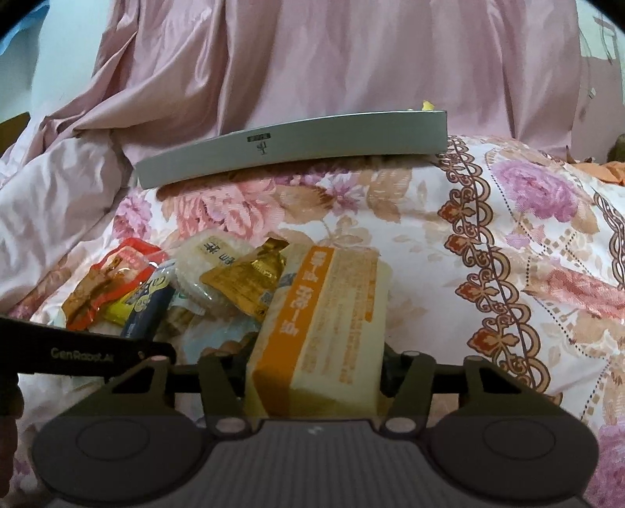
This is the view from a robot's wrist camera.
### please estimate depth for the spot at [323, 21]
I need it in mm. Digits only.
417

### Between the spot at [323, 21] and the spot at [423, 221], how far is it? I need it in mm. Digits only.
488

### Depth order question: does the spot at [291, 59] come after the spot at [421, 261] going away from the camera? Reply YES or NO.
YES.

### Checking: how far is the spot at [247, 168] from the spot at [366, 140]? I need it in mm. Digits only.
132

### In the actual world, the spot at [291, 59] is how far from the spot at [421, 261]? I need it in mm. Digits only.
515

